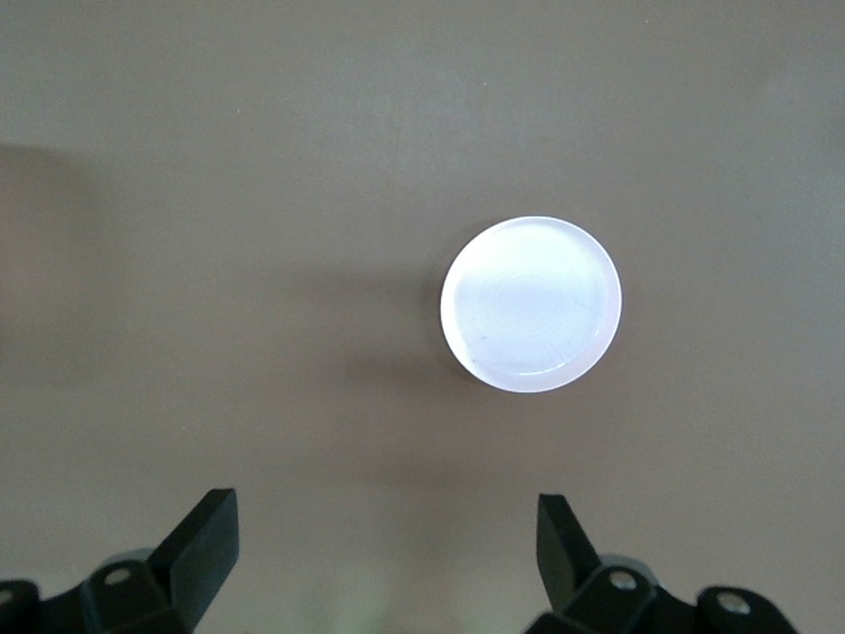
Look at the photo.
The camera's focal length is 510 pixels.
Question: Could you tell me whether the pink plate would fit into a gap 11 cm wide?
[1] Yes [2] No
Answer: 2

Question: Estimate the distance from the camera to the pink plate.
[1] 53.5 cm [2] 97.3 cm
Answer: 1

